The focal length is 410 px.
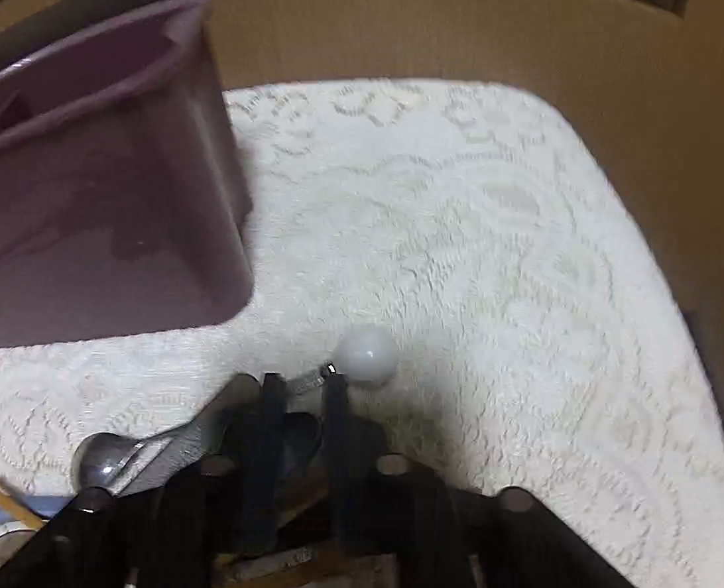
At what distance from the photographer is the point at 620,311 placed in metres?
0.149

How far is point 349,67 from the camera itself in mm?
237

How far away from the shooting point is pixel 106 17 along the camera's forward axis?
0.181 meters

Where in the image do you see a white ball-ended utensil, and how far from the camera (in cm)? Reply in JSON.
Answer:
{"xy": [367, 354], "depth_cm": 13.7}

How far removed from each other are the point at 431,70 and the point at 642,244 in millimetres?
171

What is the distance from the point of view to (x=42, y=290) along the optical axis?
4.61 inches

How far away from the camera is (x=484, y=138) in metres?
0.210

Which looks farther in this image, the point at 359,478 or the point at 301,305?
the point at 301,305

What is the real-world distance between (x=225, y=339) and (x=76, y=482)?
79 millimetres

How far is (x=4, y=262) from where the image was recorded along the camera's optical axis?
0.103 m

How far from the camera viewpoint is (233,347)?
143 millimetres

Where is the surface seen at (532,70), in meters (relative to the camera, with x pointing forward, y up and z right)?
(0.243, 0.156, 0.128)

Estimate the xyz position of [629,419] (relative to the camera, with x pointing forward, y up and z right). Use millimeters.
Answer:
(123, -46, 101)

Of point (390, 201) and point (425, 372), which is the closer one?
point (425, 372)

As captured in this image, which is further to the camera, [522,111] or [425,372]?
[522,111]

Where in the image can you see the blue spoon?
(301, 437)

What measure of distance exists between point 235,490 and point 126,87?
0.094 meters

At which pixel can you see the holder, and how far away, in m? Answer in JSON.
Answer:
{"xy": [75, 229], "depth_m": 0.100}

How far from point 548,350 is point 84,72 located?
8.50 inches

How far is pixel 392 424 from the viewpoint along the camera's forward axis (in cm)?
12.7
